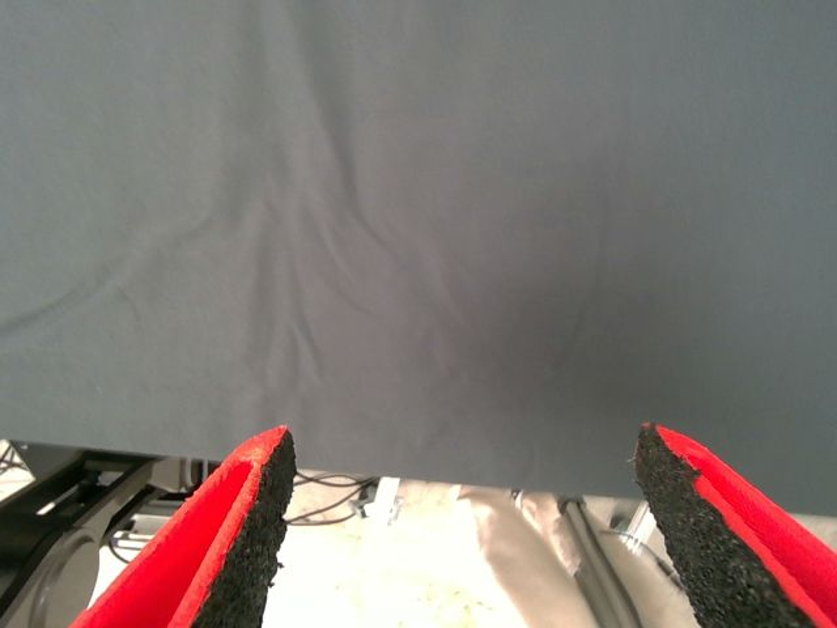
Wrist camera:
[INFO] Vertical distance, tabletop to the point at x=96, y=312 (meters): 0.00
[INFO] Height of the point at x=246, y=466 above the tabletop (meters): 0.17
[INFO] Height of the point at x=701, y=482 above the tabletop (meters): 0.18
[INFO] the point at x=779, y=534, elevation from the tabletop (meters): 0.19
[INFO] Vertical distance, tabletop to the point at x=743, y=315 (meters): 0.00
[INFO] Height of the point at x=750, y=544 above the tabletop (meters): 0.19
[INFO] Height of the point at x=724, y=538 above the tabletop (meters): 0.19
